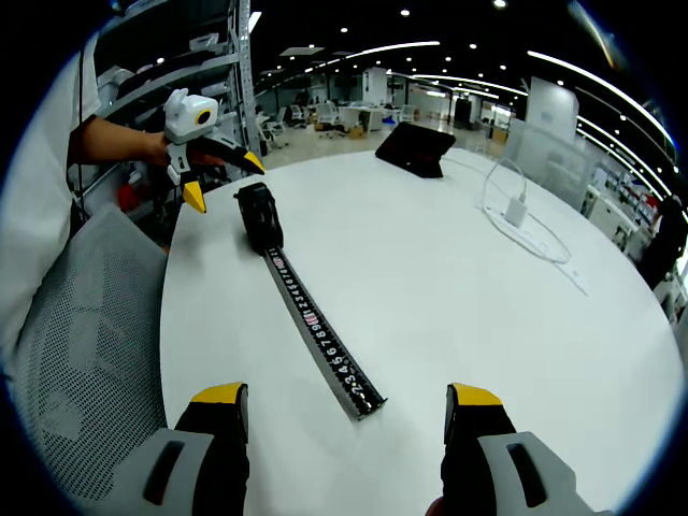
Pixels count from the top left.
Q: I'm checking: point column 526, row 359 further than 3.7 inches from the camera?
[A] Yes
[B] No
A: [A]
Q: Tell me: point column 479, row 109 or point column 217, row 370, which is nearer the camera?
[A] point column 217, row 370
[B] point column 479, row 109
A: [A]
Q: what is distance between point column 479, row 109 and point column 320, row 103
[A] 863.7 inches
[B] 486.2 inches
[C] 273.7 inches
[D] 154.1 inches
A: [D]
